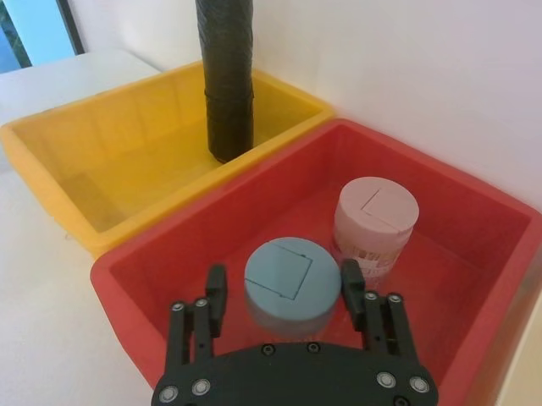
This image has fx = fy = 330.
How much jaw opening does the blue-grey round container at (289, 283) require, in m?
Around 0.046 m, I'd say.
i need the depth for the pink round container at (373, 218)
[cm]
Around 19.8 cm.
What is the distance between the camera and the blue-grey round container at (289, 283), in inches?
The depth is 6.4 in.
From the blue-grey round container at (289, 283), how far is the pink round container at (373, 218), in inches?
Roughly 2.8 in.
